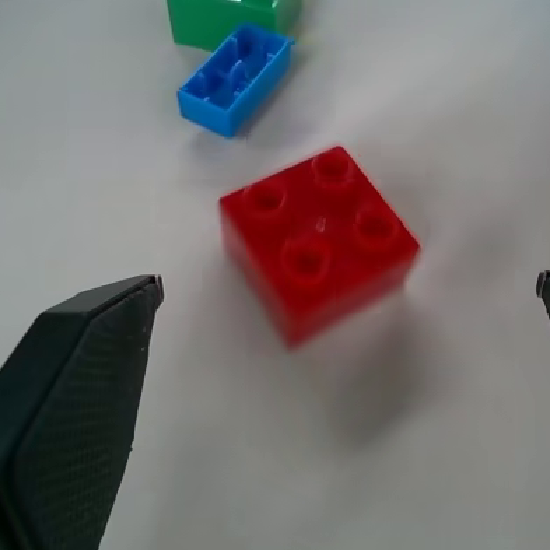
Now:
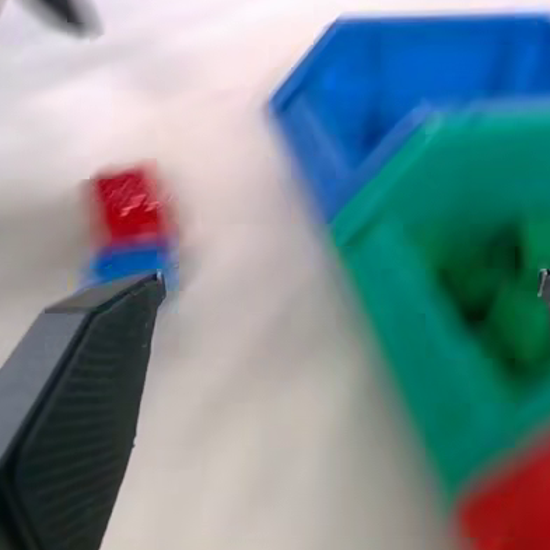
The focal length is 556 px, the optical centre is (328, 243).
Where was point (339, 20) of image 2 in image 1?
out of view
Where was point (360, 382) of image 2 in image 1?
out of view
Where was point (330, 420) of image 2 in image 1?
[545, 21]
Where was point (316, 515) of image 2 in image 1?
[524, 82]
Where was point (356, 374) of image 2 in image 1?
out of view
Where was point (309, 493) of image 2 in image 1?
[519, 66]
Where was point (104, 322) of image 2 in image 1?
on the gripper
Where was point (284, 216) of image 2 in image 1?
out of view
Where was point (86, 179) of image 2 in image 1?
out of view
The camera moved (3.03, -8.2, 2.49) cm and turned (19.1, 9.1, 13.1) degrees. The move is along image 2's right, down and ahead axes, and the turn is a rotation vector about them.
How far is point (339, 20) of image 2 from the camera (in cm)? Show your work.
Match in image 1: out of view, so can't triangulate
Depth by eye ≈ 29.9 cm
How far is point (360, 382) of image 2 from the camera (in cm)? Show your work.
Match in image 1: out of view, so can't triangulate
Depth by eye ≈ 20.5 cm
